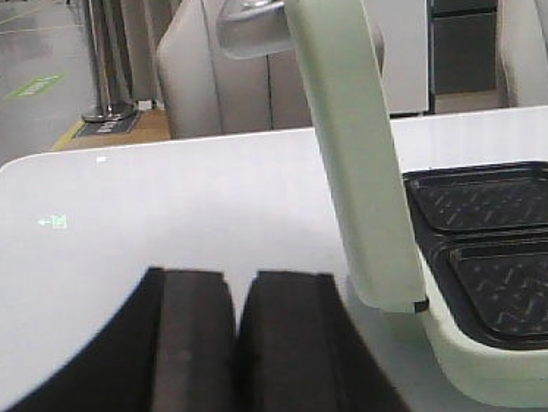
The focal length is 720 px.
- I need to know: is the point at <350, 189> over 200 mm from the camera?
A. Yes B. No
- A.
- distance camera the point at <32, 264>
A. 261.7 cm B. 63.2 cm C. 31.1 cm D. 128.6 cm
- B.
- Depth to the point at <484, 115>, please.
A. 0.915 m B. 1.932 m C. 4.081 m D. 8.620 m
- A.
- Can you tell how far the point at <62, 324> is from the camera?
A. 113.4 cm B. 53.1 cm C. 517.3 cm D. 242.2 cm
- B.
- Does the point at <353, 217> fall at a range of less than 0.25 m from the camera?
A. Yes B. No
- B.
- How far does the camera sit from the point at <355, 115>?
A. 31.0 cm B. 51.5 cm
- A.
